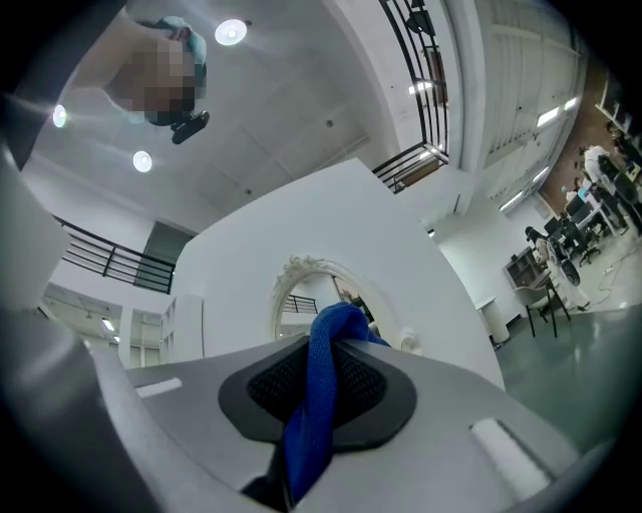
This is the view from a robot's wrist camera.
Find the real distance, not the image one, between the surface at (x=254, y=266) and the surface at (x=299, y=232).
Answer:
361 mm
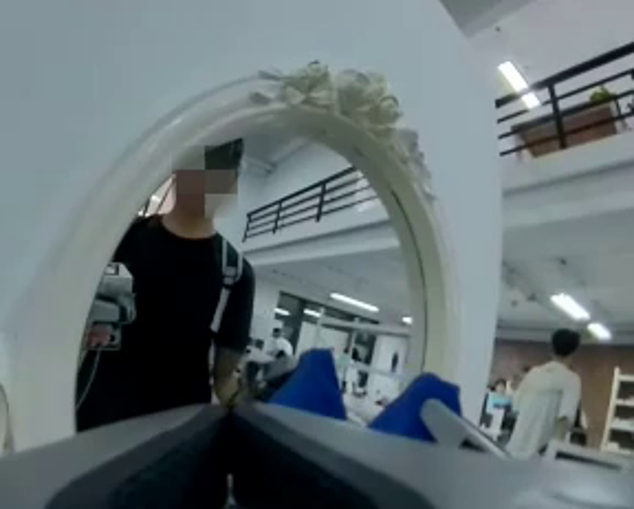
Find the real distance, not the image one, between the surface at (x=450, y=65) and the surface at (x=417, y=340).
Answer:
598 mm
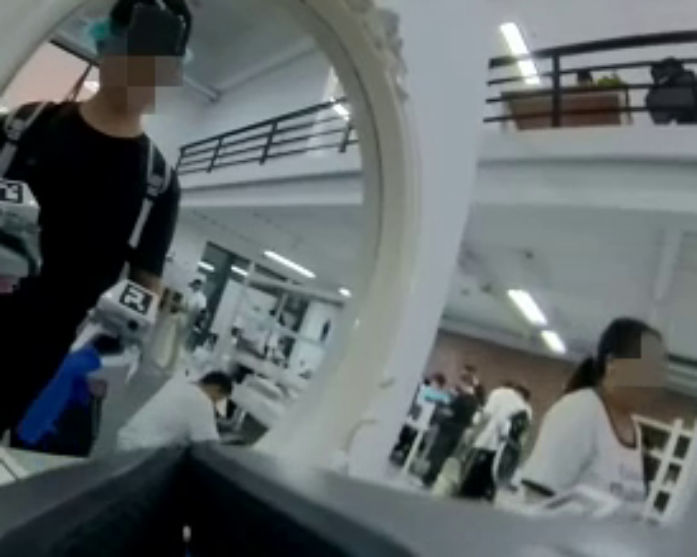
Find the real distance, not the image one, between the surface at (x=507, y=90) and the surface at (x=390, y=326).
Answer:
3243 mm
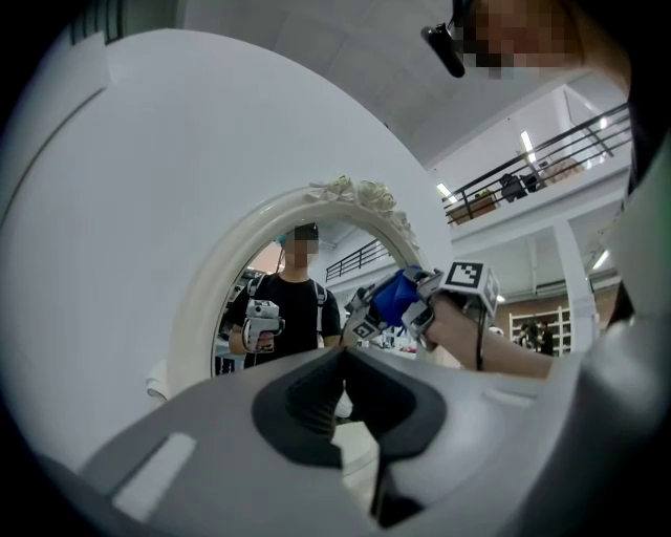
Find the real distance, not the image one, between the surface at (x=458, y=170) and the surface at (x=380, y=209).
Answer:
4347 mm
